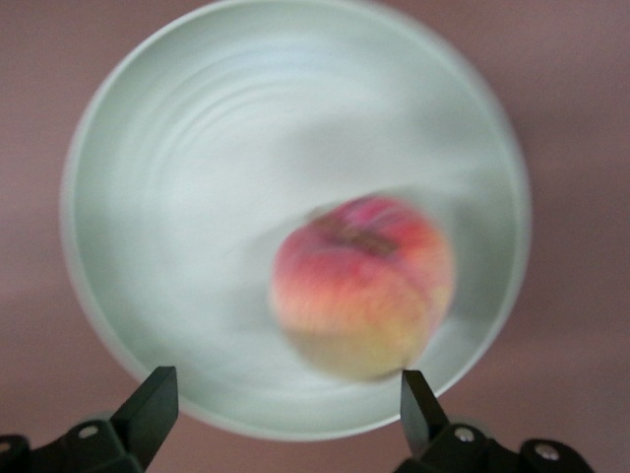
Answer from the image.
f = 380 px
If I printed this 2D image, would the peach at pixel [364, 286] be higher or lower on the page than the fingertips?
Higher
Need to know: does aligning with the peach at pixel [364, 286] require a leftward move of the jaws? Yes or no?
No
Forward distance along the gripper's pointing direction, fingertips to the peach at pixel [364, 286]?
Roughly 0.4 in
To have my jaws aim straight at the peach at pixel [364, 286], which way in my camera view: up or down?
Up
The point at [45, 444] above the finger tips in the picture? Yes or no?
No
